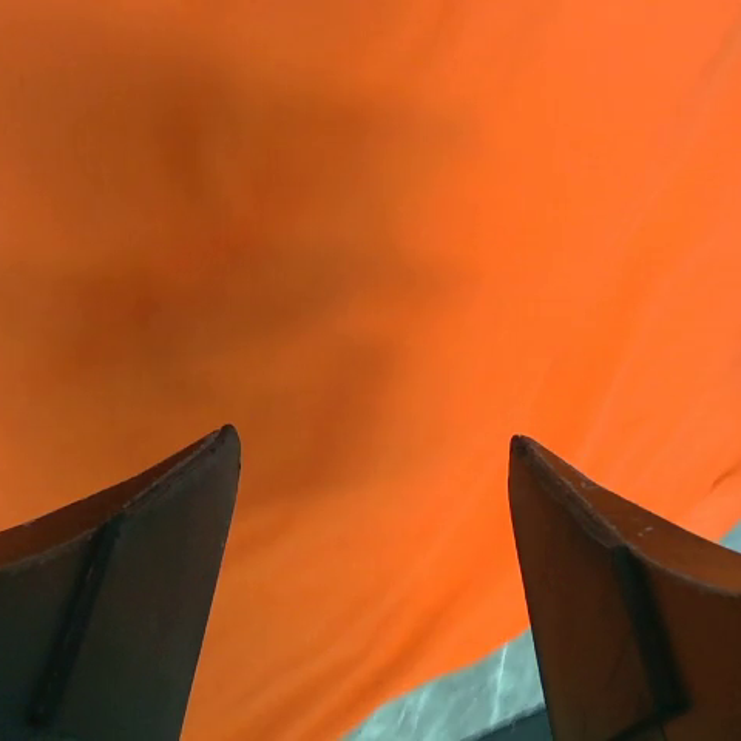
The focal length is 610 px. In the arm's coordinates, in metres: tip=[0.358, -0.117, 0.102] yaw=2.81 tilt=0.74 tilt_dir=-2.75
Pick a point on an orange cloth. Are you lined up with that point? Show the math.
Orange cloth: pixel (389, 235)
Spot straight below the gripper: (239, 337)
Error right in the image ~ 0.064 m
Error up in the image ~ 0.029 m
Image right, in the arm's axes = (cos(yaw), sin(yaw)) = (cos(2.81), sin(2.81)) = (-0.946, 0.326)
Image up, in the arm's axes = (-sin(yaw), cos(yaw)) = (-0.326, -0.946)
Move = error right * image right + error up * image up = 0.064 * (-0.946, 0.326) + 0.029 * (-0.326, -0.946) = (-0.070, -0.007) m
New position = tip + move = (0.358, -0.117) + (-0.070, -0.007) = (0.288, -0.124) m
Distance to move = sqrt((-0.070)**2 + (-0.007)**2) = 0.070 m
Lined up (within 0.02 m)? 0.070 >= 0.02, so no
